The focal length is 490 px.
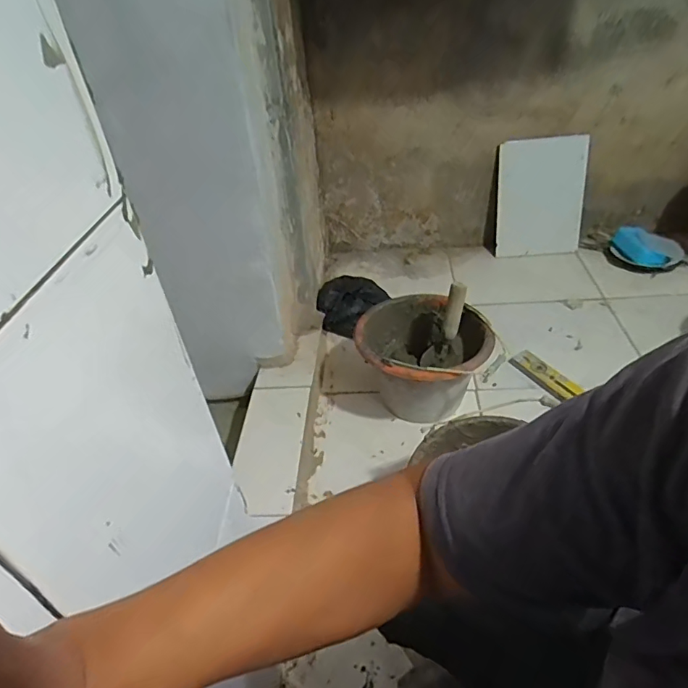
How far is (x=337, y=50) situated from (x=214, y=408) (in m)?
0.998

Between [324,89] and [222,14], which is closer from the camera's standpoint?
[222,14]

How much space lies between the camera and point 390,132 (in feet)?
4.614

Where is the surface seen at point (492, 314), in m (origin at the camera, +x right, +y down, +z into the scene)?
(0.412, -0.082, 1.358)

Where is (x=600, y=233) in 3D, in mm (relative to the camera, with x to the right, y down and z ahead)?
(856, -369, 1634)

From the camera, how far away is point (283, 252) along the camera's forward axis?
120.8 cm

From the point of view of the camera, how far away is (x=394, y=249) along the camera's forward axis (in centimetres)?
171.1

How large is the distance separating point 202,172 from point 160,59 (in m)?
0.211

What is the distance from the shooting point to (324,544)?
275 mm

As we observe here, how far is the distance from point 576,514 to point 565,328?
117.0 cm

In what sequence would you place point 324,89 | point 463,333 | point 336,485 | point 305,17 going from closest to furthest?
point 336,485 → point 463,333 → point 305,17 → point 324,89

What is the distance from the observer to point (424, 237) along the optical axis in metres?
1.702

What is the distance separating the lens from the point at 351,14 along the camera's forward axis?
118.8 cm

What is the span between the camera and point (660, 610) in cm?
21.1

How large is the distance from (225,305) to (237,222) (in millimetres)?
225

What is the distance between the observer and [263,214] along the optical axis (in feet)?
3.512

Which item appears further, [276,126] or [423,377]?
[276,126]

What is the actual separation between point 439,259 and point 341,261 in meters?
0.338

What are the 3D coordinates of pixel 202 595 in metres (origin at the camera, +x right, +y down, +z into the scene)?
(-0.069, 0.122, 0.237)

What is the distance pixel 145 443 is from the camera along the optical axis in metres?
0.481

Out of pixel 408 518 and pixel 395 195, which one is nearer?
pixel 408 518

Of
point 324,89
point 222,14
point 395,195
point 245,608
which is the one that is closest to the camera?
point 245,608

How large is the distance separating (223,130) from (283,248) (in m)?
0.336
